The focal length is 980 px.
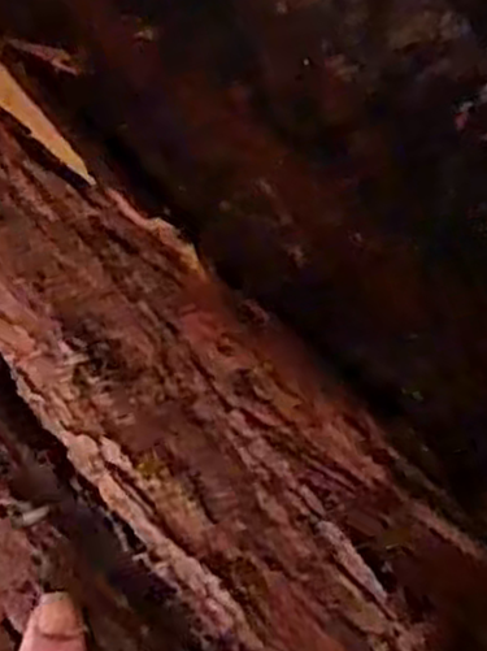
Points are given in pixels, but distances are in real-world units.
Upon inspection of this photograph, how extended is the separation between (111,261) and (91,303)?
0.099ft

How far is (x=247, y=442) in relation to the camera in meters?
0.418

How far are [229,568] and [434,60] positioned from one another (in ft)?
1.098

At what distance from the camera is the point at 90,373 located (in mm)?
408

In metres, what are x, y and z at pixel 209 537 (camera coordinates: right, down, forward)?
(-0.014, 0.084, 0.394)

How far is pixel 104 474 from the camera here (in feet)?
1.319

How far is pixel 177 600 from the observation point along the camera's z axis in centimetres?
39.4

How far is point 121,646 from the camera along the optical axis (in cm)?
39.8

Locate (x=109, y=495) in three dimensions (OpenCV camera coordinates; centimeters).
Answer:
(-5.5, 6.9, 40.1)

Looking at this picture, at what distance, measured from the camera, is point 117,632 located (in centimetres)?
40.0

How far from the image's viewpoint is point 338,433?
45.9 cm

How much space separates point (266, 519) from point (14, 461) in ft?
0.358

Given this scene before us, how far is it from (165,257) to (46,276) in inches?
3.12

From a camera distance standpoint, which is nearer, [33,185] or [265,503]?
[265,503]

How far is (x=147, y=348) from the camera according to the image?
419 mm

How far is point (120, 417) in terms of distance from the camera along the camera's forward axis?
40.5 cm

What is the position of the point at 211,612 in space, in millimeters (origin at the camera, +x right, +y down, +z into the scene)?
(-13, 113, 390)

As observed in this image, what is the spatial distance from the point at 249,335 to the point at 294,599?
0.133 metres

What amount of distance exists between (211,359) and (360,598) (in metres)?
0.119
